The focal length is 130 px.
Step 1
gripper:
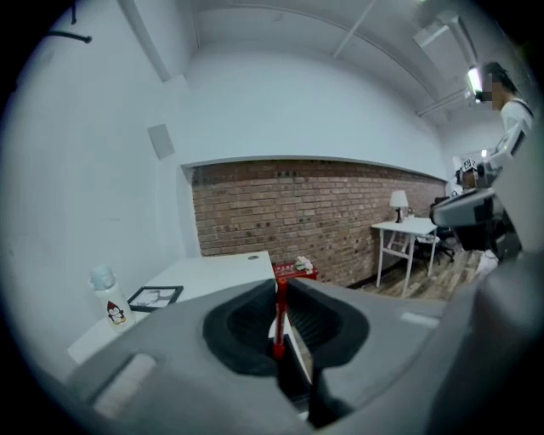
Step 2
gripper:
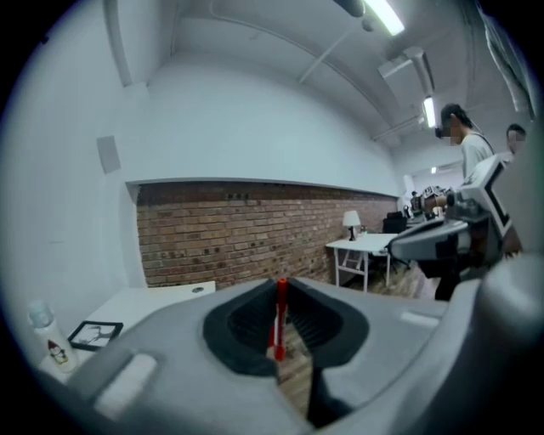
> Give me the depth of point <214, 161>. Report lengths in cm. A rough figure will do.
77 centimeters
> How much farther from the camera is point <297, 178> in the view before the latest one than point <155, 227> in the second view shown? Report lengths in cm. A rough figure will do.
34 centimeters
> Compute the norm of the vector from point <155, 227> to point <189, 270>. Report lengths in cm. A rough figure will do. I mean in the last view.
38 centimeters
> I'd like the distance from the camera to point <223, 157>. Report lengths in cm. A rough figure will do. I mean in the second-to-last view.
78 centimeters
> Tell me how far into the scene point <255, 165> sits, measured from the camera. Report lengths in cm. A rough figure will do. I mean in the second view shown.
90 centimeters
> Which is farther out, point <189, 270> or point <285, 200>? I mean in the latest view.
point <285, 200>
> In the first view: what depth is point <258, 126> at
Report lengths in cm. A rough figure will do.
81 centimeters
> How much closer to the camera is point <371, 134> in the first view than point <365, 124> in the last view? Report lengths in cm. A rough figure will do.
109 centimeters
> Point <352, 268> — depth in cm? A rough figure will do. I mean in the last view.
116 centimeters
